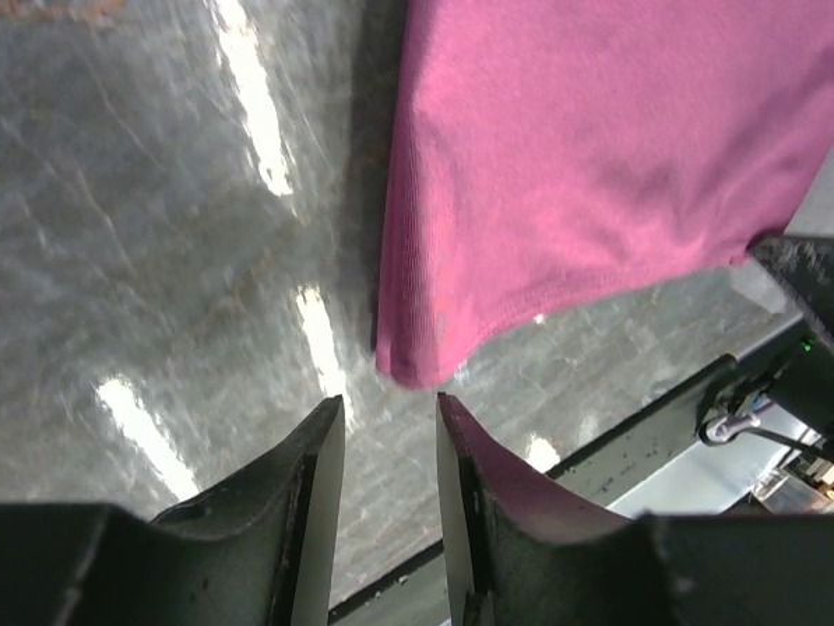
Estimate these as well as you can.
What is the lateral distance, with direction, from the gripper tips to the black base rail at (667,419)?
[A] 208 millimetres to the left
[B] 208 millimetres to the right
B
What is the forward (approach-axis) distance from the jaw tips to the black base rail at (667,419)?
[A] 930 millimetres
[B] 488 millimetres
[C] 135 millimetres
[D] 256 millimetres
C
